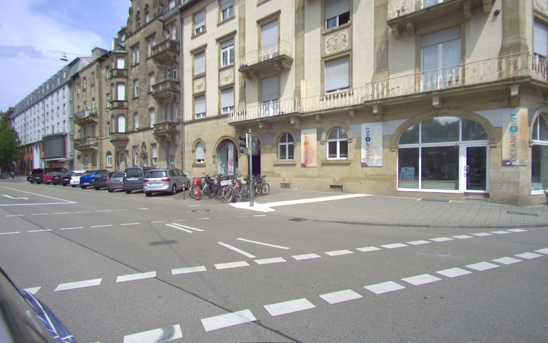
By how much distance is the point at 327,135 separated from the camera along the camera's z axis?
54.1 ft

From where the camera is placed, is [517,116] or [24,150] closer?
[517,116]

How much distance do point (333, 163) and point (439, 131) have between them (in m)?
5.34

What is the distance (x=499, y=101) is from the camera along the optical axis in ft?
37.4

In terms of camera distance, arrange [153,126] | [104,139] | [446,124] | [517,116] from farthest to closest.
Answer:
[104,139]
[153,126]
[446,124]
[517,116]

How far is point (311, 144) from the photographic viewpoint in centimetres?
1702

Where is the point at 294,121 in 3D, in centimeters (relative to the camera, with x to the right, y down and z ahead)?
(144, -280, 1694)

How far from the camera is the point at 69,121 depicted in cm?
4765

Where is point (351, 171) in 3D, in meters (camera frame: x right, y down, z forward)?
(4.44, 0.08, 15.42)

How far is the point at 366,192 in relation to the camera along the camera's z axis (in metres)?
14.9

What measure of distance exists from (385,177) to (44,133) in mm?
67188

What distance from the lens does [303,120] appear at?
1739cm

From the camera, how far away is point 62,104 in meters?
49.8

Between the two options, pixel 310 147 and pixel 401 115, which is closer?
pixel 401 115

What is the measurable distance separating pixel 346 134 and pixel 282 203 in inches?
226

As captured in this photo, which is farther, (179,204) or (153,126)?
(153,126)

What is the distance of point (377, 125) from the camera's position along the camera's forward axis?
14.5 meters

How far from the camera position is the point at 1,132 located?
66669 millimetres

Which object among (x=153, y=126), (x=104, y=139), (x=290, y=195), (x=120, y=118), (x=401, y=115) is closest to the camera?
(x=401, y=115)

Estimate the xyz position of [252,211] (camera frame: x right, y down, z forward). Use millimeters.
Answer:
(-692, 1572, 11274)

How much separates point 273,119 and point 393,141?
7352 millimetres

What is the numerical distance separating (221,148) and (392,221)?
1661cm

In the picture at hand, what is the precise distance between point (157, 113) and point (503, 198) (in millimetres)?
27568
